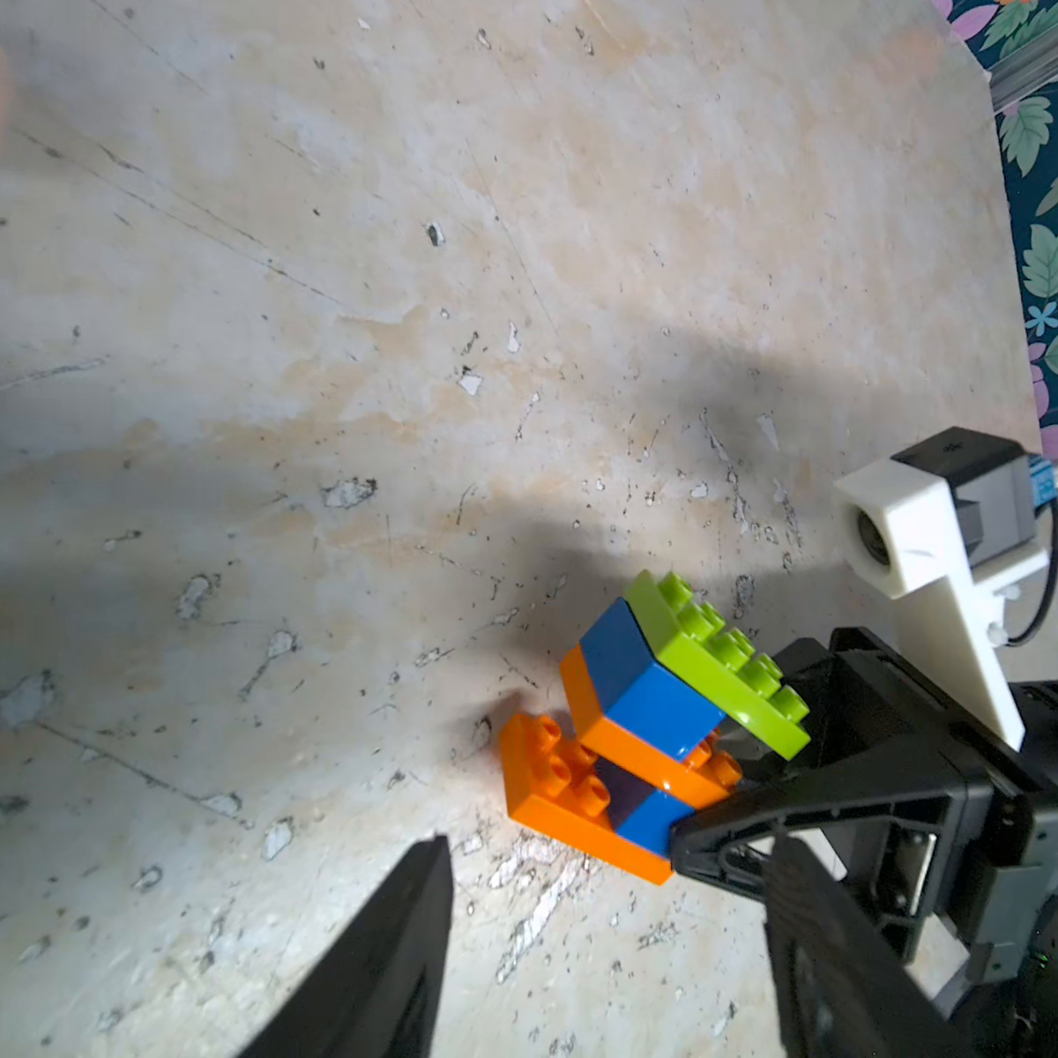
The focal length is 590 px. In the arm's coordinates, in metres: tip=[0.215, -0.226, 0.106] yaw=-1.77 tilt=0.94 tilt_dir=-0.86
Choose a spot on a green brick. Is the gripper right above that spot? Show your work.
Green brick: at (708, 651)
Going straight down, the gripper lands at: (400, 786)
Offset right in the image ~ 0.047 m
Offset up in the image ~ 0.033 m
Image right, in the arm's axes = (cos(yaw), sin(yaw)) = (cos(-1.77), sin(-1.77)) = (-0.198, -0.980)
Image up, in the arm's axes = (-sin(yaw), cos(yaw)) = (0.980, -0.198)
Move = offset right * image right + offset up * image up = 0.047 * (-0.198, -0.980) + 0.033 * (0.980, -0.198) = (0.023, -0.053) m
Target = tip + move = (0.215, -0.226) + (0.023, -0.053) = (0.238, -0.279) m
Length of the move = sqrt(0.023**2 + (-0.053)**2) = 0.058 m
Lined up (within 0.02 m)? 0.058 >= 0.02, so no
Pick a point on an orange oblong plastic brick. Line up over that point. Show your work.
Orange oblong plastic brick: at (555, 791)
Going straight down, the gripper lands at: (400, 786)
Offset right in the image ~ 0.030 m
Offset up in the image ~ 0.000 m
Image right, in the arm's axes = (cos(yaw), sin(yaw)) = (cos(-1.77), sin(-1.77)) = (-0.198, -0.980)
Image up, in the arm's axes = (-sin(yaw), cos(yaw)) = (0.980, -0.198)
Move = offset right * image right + offset up * image up = 0.030 * (-0.198, -0.980) + 0.000 * (0.980, -0.198) = (-0.006, -0.029) m
Target = tip + move = (0.215, -0.226) + (-0.006, -0.029) = (0.209, -0.255) m
Length of the move = sqrt((-0.006)**2 + (-0.029)**2) = 0.030 m
Lined up before the move (within 0.02 m)? 0.030 >= 0.02, so no
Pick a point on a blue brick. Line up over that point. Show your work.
Blue brick: at (649, 703)
Going straight down, the gripper lands at: (400, 786)
Offset right in the image ~ 0.041 m
Offset up in the image ~ 0.021 m
Image right, in the arm's axes = (cos(yaw), sin(yaw)) = (cos(-1.77), sin(-1.77)) = (-0.198, -0.980)
Image up, in the arm's axes = (-sin(yaw), cos(yaw)) = (0.980, -0.198)
Move = offset right * image right + offset up * image up = 0.041 * (-0.198, -0.980) + 0.021 * (0.980, -0.198) = (0.012, -0.044) m
Target = tip + move = (0.215, -0.226) + (0.012, -0.044) = (0.227, -0.270) m
Length of the move = sqrt(0.012**2 + (-0.044)**2) = 0.046 m
Lined up before the move (within 0.02 m)? 0.046 >= 0.02, so no
